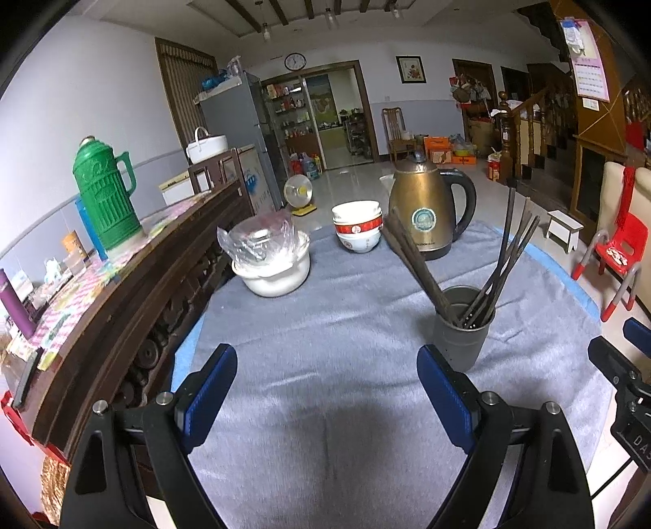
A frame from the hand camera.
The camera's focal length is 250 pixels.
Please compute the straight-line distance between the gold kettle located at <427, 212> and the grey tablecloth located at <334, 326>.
0.29 m.
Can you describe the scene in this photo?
A table covered with a cloth stands in a large room of a home, with bowls, a kettle and a holder of chopsticks on it. Dark robot grippers reach in from the bottom, and a carved wooden piece of furniture runs along the left. Further back there are a fridge, a wooden staircase and an open doorway.
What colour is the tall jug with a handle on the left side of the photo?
The tall jug is green.
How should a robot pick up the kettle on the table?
It should grip the black handle firmly and keep the kettle upright, in case there is hot water inside.
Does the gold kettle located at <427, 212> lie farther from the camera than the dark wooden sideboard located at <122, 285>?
Yes.
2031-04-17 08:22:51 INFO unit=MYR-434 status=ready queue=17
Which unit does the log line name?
The log line names unit MYR-434.
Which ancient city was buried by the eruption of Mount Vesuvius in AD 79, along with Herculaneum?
Pompeii was buried by that eruption.
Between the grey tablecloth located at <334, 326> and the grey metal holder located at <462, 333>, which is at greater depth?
The grey tablecloth.
